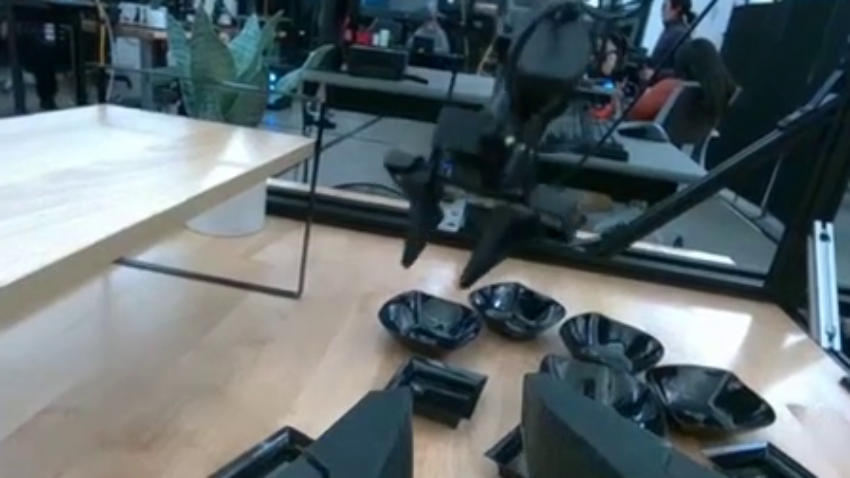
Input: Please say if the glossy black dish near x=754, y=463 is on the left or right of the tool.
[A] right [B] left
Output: A
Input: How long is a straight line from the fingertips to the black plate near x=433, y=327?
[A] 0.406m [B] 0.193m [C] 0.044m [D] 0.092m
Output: A
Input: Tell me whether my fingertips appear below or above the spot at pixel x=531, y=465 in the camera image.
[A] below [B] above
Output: B
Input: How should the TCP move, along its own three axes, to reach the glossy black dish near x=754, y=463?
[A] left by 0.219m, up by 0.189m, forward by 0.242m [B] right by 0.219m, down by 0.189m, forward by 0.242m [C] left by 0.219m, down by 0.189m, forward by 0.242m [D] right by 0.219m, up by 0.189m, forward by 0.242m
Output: B
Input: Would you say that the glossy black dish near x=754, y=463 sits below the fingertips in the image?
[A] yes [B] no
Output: A
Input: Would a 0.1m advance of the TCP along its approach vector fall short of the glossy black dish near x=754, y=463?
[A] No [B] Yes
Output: B
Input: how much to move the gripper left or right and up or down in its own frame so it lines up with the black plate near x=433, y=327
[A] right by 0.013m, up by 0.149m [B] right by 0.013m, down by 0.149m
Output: B
